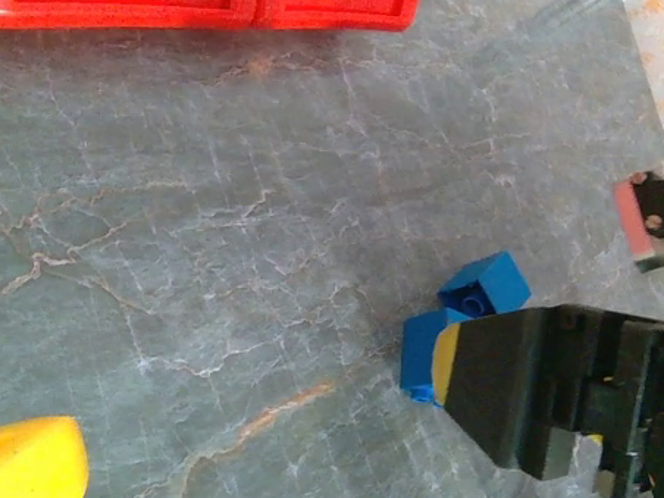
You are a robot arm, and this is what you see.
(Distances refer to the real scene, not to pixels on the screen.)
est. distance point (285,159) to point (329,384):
0.11m
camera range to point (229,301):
0.25m
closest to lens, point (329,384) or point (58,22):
point (58,22)
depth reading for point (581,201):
0.48m
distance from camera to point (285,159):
0.30m
